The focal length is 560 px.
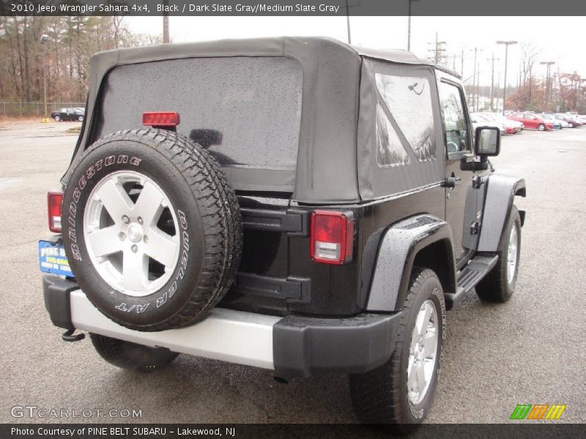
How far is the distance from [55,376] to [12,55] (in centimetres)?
7250

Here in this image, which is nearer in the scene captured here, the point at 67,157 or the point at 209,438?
the point at 209,438

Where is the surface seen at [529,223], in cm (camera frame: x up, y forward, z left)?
(-6, 865, -364)

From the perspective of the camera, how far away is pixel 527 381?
3.50 metres

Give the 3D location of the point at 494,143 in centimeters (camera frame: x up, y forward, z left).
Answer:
(56, 414, -148)

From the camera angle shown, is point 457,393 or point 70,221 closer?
point 70,221

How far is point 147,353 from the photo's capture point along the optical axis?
358cm

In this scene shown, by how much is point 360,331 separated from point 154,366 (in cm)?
174

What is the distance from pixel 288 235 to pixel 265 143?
1.59ft

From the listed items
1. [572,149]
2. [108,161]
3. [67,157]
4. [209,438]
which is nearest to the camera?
[108,161]

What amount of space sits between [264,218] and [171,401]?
55.7 inches

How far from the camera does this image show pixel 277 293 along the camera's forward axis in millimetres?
2580

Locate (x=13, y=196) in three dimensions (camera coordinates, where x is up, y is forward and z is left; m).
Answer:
(0.43, 10.40, 5.17)

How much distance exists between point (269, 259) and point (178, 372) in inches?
57.6

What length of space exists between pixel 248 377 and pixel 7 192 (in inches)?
361

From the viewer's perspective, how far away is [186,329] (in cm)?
259

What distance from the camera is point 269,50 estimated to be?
2691 mm

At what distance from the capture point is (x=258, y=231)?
102 inches

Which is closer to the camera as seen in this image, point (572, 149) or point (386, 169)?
point (386, 169)

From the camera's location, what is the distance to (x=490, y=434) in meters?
2.94

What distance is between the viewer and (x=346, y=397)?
331 cm

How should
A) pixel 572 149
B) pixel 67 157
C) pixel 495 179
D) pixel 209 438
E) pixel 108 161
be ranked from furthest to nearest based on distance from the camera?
pixel 572 149
pixel 67 157
pixel 495 179
pixel 209 438
pixel 108 161

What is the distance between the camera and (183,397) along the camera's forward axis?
131 inches
